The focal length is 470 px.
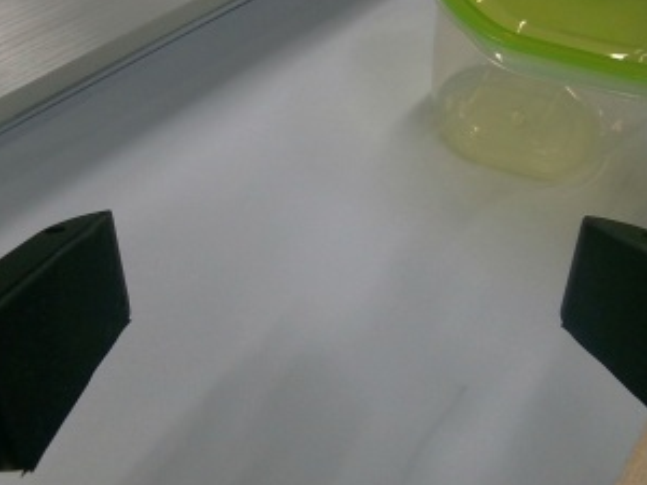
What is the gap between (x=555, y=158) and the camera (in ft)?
0.643

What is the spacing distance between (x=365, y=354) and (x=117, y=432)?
0.244 ft

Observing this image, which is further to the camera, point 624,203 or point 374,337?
point 624,203

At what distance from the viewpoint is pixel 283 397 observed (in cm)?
13.6

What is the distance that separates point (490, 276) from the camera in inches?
6.41

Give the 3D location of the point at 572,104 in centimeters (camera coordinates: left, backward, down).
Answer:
(-11.3, -21.5, -6.3)

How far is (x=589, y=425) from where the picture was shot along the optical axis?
0.137 metres

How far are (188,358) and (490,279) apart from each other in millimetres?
103

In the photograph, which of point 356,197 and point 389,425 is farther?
point 356,197

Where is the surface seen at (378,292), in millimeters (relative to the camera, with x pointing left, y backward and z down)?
(-18, -157, 17)

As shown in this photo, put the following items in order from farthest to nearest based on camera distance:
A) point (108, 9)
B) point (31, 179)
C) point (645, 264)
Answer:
1. point (108, 9)
2. point (31, 179)
3. point (645, 264)

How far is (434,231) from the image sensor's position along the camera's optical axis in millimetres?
172

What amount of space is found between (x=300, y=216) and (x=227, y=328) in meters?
0.050

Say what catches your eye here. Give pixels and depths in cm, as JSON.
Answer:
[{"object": "container", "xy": [587, 67], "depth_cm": 13.3}]

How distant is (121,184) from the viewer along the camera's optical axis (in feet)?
0.574

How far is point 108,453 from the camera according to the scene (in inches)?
4.90

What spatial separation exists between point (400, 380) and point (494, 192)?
0.284 ft

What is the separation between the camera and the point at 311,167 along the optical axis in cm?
18.5
